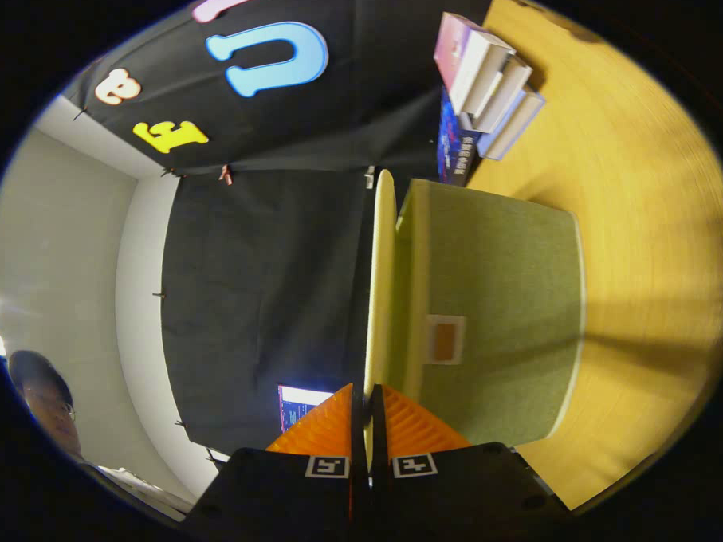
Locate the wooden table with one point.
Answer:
(649, 245)

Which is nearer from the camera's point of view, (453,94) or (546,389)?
(546,389)

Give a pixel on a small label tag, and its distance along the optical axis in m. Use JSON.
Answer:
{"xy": [445, 339], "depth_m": 0.165}

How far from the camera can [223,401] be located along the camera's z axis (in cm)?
109.2

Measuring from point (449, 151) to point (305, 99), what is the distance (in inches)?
22.69

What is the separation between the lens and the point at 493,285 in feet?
0.56

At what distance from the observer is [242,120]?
0.78 m

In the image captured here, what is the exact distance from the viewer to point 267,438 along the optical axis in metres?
1.07

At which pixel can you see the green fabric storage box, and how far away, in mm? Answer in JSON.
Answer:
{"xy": [500, 292], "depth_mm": 171}

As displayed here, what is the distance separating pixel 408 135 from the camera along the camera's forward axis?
832 mm

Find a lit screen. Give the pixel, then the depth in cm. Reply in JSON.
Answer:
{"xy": [298, 404], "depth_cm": 91.4}

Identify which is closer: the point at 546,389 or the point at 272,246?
the point at 546,389

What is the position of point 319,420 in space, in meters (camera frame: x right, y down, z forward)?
(-0.019, 0.074, 0.095)

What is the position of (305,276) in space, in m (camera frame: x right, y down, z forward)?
(-0.243, 0.029, 1.119)

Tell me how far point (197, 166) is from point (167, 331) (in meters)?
1.09

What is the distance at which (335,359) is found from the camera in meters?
1.08

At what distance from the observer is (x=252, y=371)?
1.10 metres

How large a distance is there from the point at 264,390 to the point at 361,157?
130.8cm

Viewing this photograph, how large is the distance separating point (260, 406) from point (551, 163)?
145.8 cm

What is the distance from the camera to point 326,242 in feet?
3.67

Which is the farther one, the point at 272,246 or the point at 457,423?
the point at 272,246
